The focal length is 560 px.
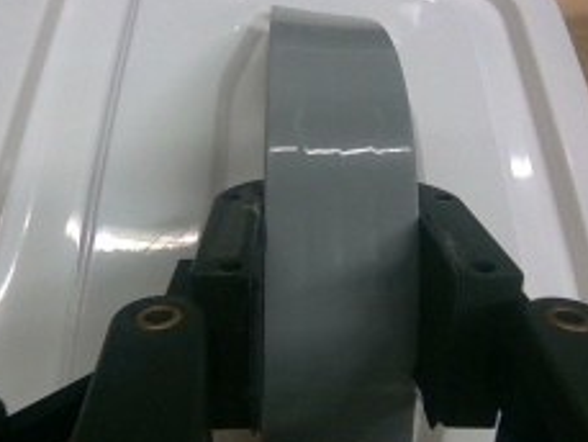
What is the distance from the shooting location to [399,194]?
0.307 ft

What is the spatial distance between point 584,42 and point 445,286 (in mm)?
240

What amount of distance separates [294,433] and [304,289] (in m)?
0.023

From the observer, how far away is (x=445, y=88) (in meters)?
0.215

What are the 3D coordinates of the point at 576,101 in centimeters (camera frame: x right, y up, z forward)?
(11.0, 4.7, 21.9)

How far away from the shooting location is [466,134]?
8.24 inches

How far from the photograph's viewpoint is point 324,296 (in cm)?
8.9

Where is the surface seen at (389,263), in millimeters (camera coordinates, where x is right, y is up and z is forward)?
(15, -7, 91)

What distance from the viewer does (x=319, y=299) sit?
89mm

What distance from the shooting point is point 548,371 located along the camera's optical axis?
0.065 m

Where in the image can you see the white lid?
[29,160]

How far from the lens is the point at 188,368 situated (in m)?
0.064

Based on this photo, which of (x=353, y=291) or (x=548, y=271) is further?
(x=548, y=271)

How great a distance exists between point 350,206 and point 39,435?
0.055 m

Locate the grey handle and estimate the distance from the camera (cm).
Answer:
(332, 276), 9.0 cm

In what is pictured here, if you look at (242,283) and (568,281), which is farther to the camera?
(568,281)

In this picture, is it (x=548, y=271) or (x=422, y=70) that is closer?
(x=548, y=271)

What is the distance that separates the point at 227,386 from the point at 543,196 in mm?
165

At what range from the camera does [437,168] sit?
201 mm
